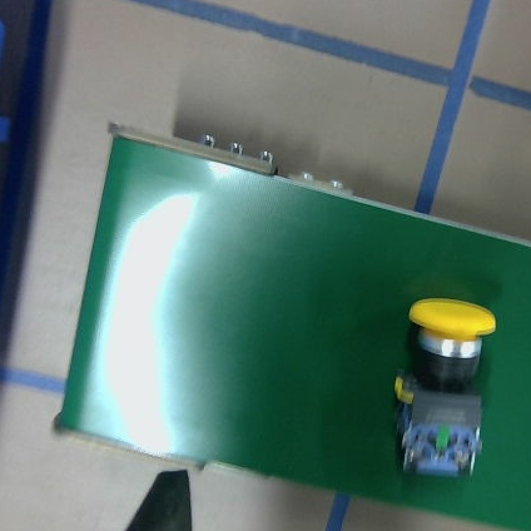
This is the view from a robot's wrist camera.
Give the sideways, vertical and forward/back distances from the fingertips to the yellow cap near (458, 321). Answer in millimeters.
Measured from the fingertips in the gripper frame, the yellow cap near (458, 321) lies 49 mm right, 21 mm up and 121 mm forward.

